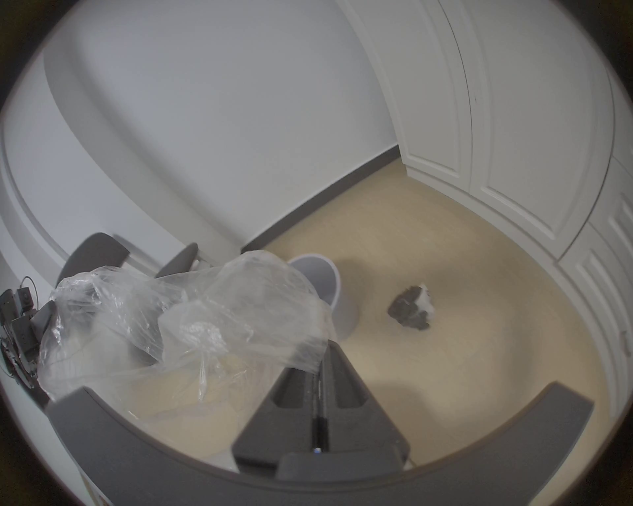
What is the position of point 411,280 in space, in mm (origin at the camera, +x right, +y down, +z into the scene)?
(324, 93, 527)

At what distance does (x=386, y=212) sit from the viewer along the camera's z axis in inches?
29.87

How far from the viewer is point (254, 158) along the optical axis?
2.422ft

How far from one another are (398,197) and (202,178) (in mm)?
981

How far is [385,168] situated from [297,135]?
0.584 metres

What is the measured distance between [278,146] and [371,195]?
548mm

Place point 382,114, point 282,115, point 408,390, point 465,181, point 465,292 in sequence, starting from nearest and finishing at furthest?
point 408,390 → point 465,292 → point 465,181 → point 282,115 → point 382,114

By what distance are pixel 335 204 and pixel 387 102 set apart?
0.595m

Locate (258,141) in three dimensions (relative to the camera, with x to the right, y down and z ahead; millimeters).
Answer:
(-276, -529, 694)

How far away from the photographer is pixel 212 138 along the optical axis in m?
0.612

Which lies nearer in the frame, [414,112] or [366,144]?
[414,112]

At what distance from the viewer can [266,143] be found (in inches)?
28.05

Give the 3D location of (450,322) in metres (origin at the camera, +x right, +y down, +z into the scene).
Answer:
(0.392, 0.201, 0.394)

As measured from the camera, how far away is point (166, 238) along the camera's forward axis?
556 mm

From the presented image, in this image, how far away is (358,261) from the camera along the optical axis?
68.0cm

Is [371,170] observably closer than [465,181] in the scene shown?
No

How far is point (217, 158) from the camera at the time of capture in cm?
67.6

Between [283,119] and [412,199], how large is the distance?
0.721 m

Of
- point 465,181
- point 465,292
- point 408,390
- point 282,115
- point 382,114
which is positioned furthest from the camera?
point 382,114

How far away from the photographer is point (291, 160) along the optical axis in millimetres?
807

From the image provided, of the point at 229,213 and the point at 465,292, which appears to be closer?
the point at 465,292

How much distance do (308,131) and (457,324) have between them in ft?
3.248

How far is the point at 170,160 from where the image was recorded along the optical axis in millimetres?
588
